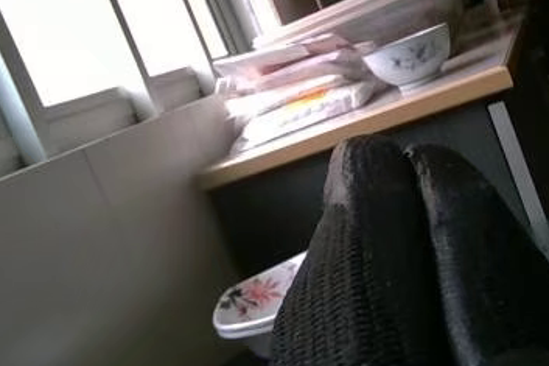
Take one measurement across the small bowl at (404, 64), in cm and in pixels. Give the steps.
Physical span ≈ 10.0 cm
Edge pixels: (375, 76), (450, 46)
Span in the image = √((450 - 375)² + (76 - 46)²) = 81 px
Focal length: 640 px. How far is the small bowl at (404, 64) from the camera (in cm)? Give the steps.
Distance = focal length × physical span / span in the image = 640 × 10.0 / 81 = 79.0 cm
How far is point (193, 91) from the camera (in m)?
0.997
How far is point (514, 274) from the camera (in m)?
0.066
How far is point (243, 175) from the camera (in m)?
0.781
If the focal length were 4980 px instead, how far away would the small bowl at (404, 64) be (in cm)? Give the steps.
Distance = focal length × physical span / span in the image = 4980 × 10.0 / 81 = 614.8 cm
